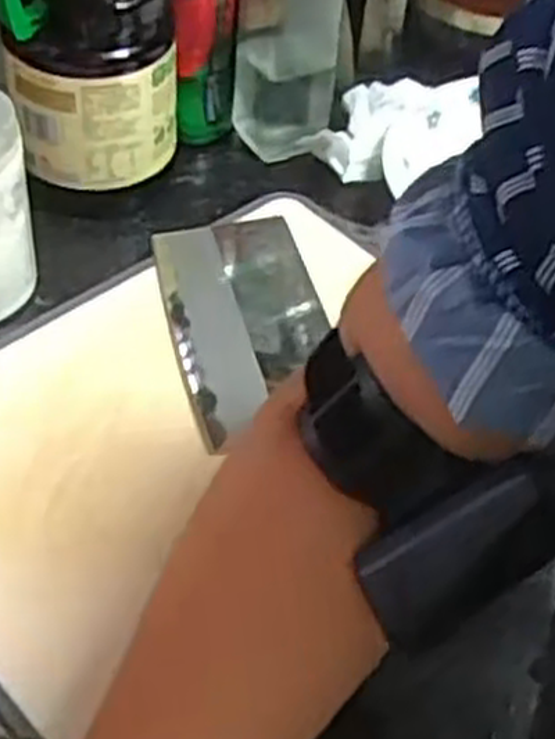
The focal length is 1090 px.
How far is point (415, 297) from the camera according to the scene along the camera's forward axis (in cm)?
30.4

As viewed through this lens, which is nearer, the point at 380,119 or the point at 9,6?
the point at 9,6

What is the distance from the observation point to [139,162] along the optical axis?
700 mm

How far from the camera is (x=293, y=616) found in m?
0.390

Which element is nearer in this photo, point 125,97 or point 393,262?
point 393,262

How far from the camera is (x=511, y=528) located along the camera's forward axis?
0.335 m

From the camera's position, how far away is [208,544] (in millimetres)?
384

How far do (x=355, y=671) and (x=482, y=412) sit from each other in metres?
0.133

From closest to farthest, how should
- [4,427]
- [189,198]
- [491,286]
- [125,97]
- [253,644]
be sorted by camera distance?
[491,286] → [253,644] → [4,427] → [125,97] → [189,198]

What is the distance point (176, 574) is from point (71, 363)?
9.40 inches

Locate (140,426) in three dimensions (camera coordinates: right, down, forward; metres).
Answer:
(-0.072, 0.030, 0.580)

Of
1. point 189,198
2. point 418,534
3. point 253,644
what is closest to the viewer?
point 418,534

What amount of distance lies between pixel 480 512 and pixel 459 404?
0.046m

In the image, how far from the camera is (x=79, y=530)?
1.755 ft

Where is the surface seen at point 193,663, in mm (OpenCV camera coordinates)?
(-29, 102, 388)

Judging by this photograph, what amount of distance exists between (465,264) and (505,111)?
0.044 meters

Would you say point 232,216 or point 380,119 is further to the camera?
point 380,119

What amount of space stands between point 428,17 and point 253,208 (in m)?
0.237

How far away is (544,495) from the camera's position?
1.089 feet

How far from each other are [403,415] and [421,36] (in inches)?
21.19

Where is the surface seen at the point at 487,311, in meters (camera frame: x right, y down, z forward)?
(0.056, -0.016, 0.289)

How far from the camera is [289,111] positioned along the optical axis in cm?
75.8

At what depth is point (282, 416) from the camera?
37.9cm
